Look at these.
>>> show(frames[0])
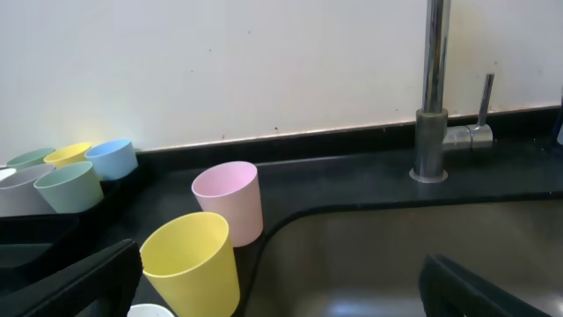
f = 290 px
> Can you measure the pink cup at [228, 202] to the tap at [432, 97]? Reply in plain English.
Taking depth into account, the pink cup at [228, 202] and the tap at [432, 97] are 27.6 cm apart.
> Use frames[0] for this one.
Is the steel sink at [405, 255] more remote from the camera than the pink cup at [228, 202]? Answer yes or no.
Yes
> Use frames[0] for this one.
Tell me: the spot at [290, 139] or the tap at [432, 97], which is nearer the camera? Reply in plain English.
Between the spot at [290, 139] and the tap at [432, 97], the one closer to the camera is the tap at [432, 97].
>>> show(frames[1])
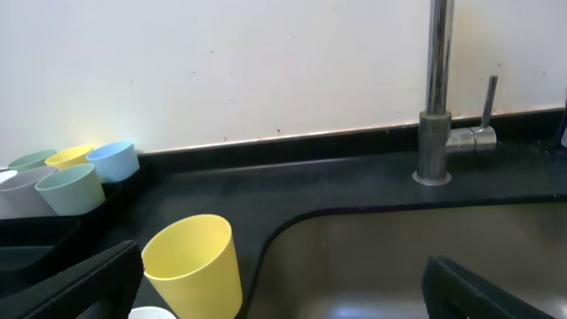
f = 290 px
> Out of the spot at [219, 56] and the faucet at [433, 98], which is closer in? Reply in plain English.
Measured from the camera, the closer of the spot at [219, 56] and the faucet at [433, 98] is the faucet at [433, 98].
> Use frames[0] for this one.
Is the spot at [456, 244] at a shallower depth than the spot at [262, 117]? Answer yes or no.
Yes
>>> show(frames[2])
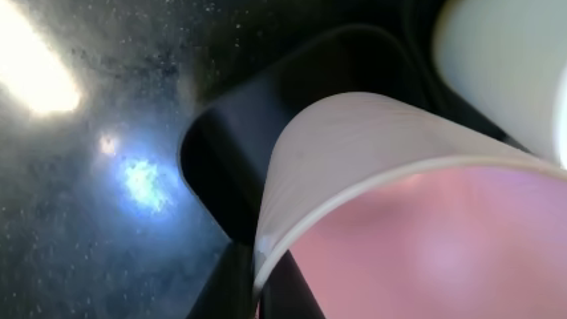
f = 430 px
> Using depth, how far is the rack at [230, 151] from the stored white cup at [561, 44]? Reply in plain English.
The segment joining the rack at [230, 151] and the stored white cup at [561, 44] has a length of 12.4 cm.
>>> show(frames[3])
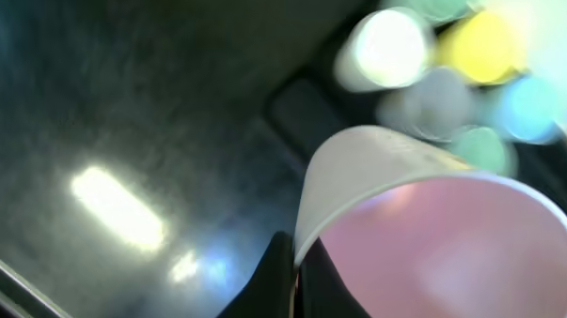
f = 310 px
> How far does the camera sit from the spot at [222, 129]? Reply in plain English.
The spot at [222, 129] appears at a camera distance of 34.1 cm.
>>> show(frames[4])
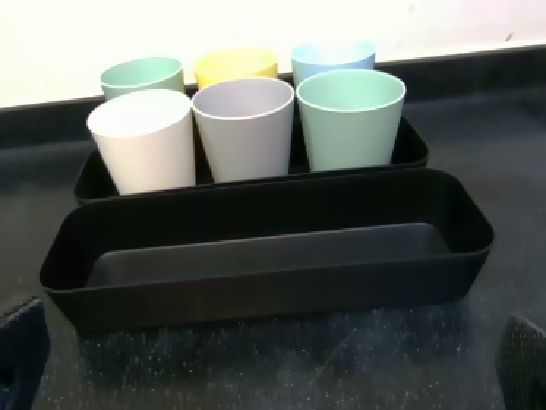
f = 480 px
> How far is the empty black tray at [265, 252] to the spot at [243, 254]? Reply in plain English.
The distance from the empty black tray at [265, 252] to the spot at [243, 254] is 1.5 cm.
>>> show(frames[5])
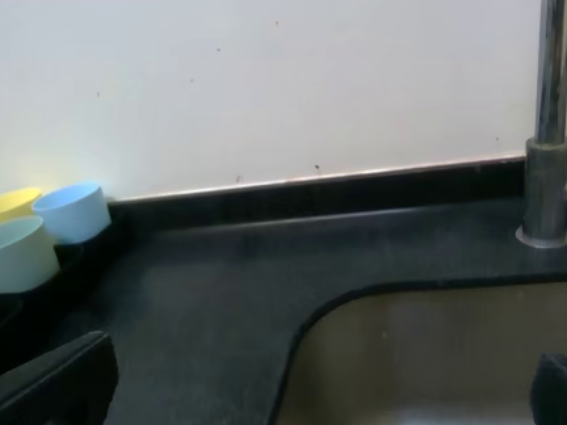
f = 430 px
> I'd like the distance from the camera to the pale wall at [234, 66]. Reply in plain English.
From the look of it, the pale wall at [234, 66] is 48.0 cm from the camera.
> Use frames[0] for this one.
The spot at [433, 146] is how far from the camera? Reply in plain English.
The picture puts the spot at [433, 146] at a depth of 37.2 cm.
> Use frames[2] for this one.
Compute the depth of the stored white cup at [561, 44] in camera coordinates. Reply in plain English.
From the look of it, the stored white cup at [561, 44] is 12.2 cm from the camera.
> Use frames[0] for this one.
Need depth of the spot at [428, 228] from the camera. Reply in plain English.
The camera sees the spot at [428, 228] at a depth of 36.9 cm.
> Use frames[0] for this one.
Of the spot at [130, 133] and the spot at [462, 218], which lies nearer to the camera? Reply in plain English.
Comparing how far the spot at [130, 133] and the spot at [462, 218] are from the camera, the nearer is the spot at [462, 218].
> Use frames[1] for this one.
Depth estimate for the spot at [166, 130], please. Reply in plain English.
Looking through the camera, the spot at [166, 130] is about 53.5 cm away.
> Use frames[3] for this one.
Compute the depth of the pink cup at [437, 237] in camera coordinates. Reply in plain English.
The pink cup at [437, 237] has a depth from the camera of 13.6 cm.
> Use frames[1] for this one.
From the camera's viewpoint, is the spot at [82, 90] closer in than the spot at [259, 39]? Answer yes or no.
No
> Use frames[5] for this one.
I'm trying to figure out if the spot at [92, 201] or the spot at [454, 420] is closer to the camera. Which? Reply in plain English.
Of the spot at [92, 201] and the spot at [454, 420], nearest the camera position is the spot at [454, 420].
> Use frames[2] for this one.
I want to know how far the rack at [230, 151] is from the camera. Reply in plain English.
From the look of it, the rack at [230, 151] is 19.3 cm from the camera.
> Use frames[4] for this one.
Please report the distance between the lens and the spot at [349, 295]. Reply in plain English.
Seen from the camera, the spot at [349, 295] lies at a depth of 27.0 cm.
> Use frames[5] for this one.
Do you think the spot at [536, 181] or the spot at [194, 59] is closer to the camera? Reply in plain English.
Of the spot at [536, 181] and the spot at [194, 59], nearest the camera position is the spot at [536, 181].
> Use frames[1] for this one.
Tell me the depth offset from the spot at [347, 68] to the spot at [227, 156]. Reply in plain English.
Compared with the spot at [347, 68], the spot at [227, 156] is farther from the lens by 7.3 cm.
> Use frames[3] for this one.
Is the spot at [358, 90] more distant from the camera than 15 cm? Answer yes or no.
Yes
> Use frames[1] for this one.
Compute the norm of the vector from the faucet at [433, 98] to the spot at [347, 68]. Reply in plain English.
In the real scene, the faucet at [433, 98] and the spot at [347, 68] are separated by 14.5 cm, point to point.
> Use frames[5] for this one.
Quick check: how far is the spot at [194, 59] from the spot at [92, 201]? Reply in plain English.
From the spot at [194, 59] to the spot at [92, 201] it is 20.1 cm.
